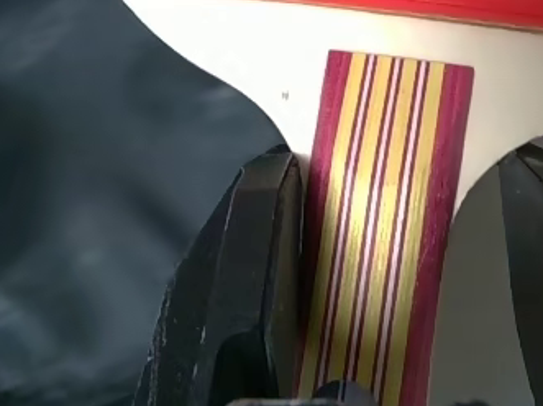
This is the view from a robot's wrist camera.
How much distance lies between pixel (337, 346) and pixel (132, 259), point to point? I need it in cm.
8.1
How much distance lies between pixel (406, 113) and pixel (132, 85), point to point? I need it in cm.
9.6
How much distance lies between pixel (511, 25) and pixel (338, 279), point to point? I need it in cm.
5.3
Pixel (338, 279) and pixel (20, 372): which is further from the camera?
pixel (20, 372)
Give the depth of pixel (132, 259) relative to the camera. I need it in cm.
18.0
